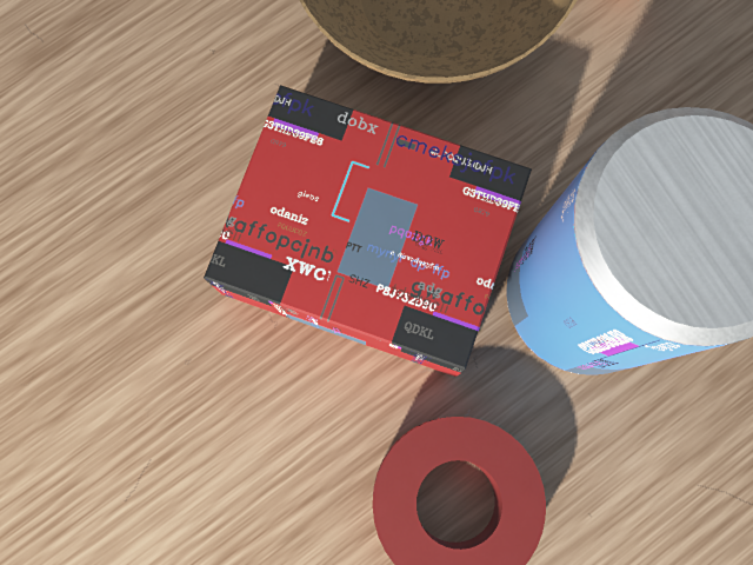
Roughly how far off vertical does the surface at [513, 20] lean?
43 degrees

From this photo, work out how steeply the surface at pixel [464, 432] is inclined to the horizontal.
0 degrees

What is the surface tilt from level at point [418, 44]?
0 degrees

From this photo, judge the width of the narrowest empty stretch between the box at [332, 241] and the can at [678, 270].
0.3 inches

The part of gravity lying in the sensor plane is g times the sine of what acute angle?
10 degrees

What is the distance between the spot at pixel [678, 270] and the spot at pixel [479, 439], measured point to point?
4.7 inches

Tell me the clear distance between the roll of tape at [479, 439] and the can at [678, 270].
1.3 inches

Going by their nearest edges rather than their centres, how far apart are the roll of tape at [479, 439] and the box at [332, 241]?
0.6 inches

